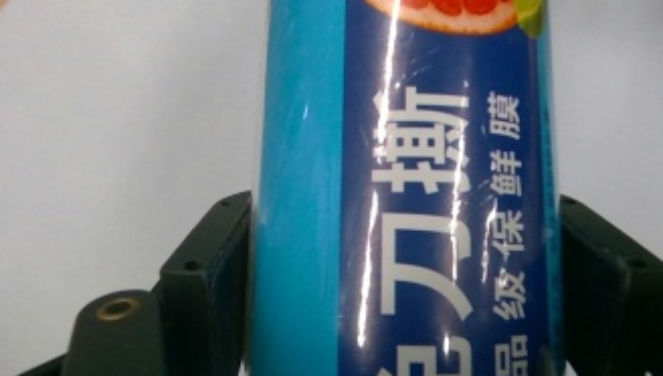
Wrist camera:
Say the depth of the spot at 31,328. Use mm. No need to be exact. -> 251
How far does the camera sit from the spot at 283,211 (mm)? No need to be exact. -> 71
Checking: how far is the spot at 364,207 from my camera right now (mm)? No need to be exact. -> 65
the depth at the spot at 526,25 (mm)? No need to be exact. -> 72
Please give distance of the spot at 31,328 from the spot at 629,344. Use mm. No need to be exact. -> 289
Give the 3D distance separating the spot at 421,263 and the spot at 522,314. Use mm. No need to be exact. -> 18
